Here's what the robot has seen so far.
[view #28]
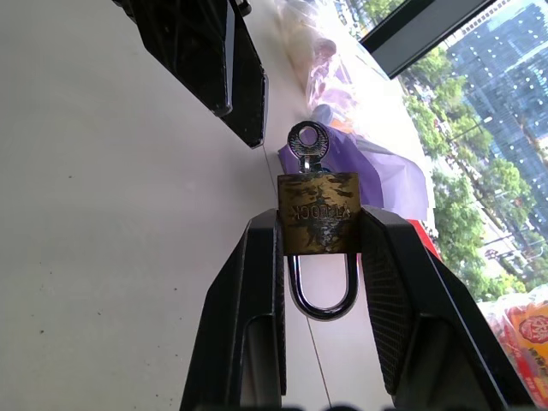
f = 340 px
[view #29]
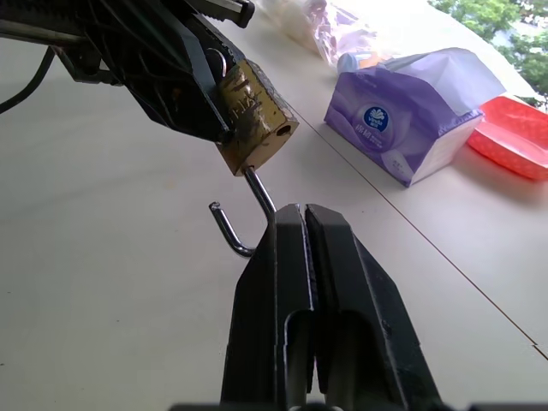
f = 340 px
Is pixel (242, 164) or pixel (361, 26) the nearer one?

pixel (242, 164)

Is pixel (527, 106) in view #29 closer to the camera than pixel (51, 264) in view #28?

no

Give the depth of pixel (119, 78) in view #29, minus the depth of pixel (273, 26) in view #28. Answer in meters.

-0.409m

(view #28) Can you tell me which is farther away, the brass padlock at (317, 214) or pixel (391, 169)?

pixel (391, 169)

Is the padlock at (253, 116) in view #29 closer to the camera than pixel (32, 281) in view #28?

yes

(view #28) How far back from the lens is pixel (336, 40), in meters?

about 0.455m

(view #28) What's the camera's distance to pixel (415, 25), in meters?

about 0.767m

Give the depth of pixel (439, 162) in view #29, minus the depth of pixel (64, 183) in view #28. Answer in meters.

0.146m

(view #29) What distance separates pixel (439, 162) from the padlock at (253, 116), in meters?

about 0.287m

